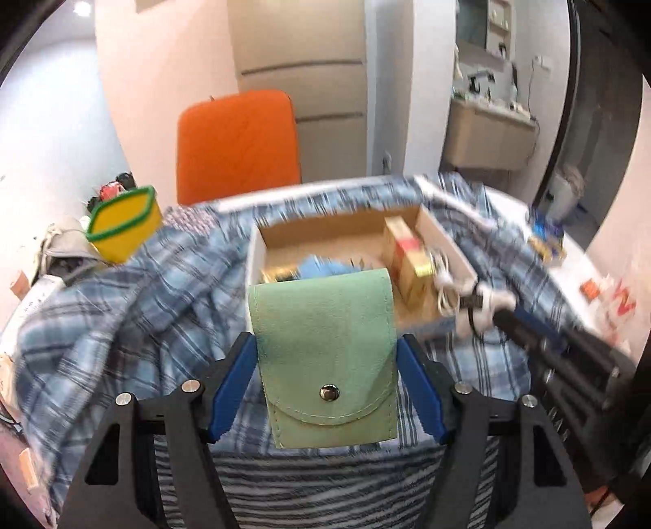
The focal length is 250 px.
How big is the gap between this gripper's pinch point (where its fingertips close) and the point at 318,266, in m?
0.103

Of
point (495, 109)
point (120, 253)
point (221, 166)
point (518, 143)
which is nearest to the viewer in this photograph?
point (120, 253)

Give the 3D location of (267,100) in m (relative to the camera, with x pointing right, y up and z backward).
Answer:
(-0.133, 0.405, -0.481)

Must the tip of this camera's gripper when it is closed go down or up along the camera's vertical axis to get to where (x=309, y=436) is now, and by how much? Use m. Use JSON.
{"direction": "down", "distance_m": 0.053}

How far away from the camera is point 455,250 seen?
0.894 feet

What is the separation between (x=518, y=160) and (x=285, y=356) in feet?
6.472

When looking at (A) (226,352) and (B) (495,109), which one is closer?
(A) (226,352)

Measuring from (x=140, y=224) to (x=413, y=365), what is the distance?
15.35 inches

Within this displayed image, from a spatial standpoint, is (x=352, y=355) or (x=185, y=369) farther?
(x=185, y=369)

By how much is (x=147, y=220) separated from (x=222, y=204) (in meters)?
0.158

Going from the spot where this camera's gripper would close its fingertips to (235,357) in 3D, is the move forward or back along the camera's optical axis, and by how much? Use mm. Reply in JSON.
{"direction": "back", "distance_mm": 38}

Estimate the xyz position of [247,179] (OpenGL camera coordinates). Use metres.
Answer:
(-0.200, 0.239, -0.600)

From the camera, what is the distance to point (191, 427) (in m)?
0.055

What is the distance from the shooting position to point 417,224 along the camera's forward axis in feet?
1.157

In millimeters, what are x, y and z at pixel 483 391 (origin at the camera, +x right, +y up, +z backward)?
(164, -123, -197)

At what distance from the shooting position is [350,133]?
0.973 meters

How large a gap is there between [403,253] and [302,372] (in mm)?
181

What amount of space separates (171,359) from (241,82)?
3.173ft

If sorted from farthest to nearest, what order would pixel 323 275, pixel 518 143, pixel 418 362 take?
pixel 518 143, pixel 323 275, pixel 418 362

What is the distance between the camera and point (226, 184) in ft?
2.009

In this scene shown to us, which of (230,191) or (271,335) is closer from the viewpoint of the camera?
(271,335)

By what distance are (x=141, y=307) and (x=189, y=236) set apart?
16.3cm

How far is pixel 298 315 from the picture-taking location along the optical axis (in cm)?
12.0

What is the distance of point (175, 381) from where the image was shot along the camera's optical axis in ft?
0.668

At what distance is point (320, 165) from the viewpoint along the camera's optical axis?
1.063 m

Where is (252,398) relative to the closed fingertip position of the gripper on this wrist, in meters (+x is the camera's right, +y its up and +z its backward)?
(-0.065, -0.080, -0.068)

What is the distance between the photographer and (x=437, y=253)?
1.023ft
